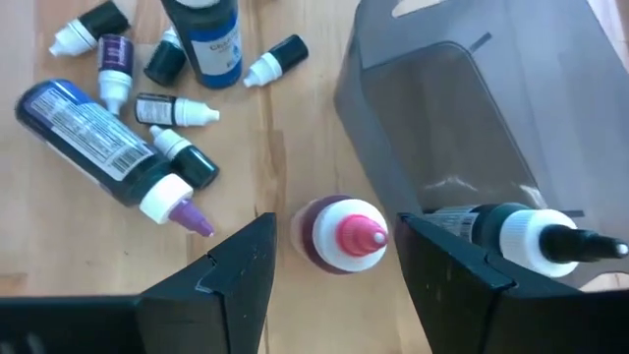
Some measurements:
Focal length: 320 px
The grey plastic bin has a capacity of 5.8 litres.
Query: Please tell me the depth of the surface at <417, 100> as seen from the camera.
Result: 23.9 cm.
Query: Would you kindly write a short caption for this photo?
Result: A robot gripper hovers over a wooden surface scattered with dropper bottles beside a grey plastic bin.
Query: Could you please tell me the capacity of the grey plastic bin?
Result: 5.8 litres.
Query: Camera distance of the black white-capped bottle near <520, 236>?
Result: 12.6 cm.
Query: Is the surface at <236, 170> farther from the camera than the surface at <458, 340>, or is it the other way around?
Result: The surface at <236, 170>.
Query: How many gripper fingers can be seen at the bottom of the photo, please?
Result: Two fingers.
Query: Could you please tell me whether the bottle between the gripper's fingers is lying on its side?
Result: No, it is standing upright.
Query: Which is closer: the surface at <46, 292>, the surface at <479, 125>?
Result: The surface at <46, 292>.
